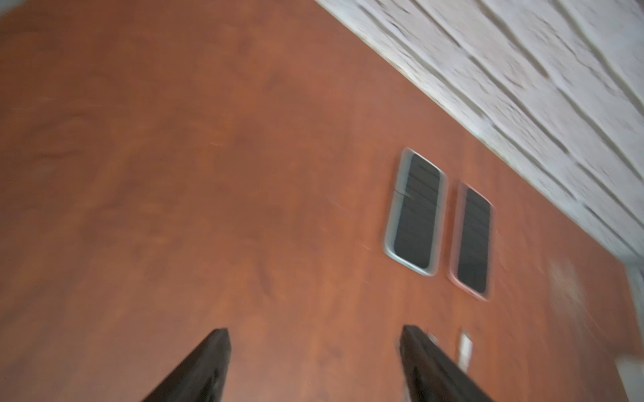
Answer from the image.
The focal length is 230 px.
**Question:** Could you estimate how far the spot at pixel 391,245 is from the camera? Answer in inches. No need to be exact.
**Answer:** The depth is 10 inches.

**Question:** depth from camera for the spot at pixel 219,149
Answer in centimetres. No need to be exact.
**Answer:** Estimated at 21 centimetres.

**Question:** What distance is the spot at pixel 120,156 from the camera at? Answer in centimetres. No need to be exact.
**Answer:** 18 centimetres or so.

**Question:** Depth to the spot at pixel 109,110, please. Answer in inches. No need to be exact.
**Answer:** That's 7 inches.

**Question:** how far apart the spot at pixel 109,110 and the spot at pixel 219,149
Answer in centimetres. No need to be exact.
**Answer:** About 9 centimetres, straight-line.

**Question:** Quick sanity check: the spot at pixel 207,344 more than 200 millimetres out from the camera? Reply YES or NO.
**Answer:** NO

